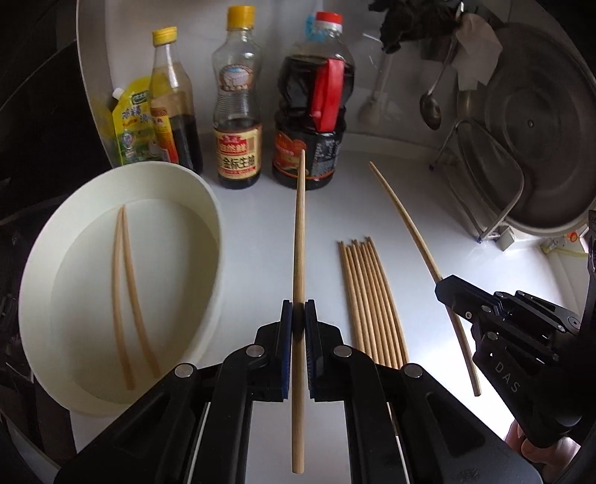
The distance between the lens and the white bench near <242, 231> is 11.4 inches.
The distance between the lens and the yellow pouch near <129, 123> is 10.8 inches.
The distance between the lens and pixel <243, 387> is 2.2 inches.
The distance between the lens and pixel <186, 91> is 8.6 inches.
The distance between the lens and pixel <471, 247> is 13.0 inches.
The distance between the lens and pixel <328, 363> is 2.9 inches.
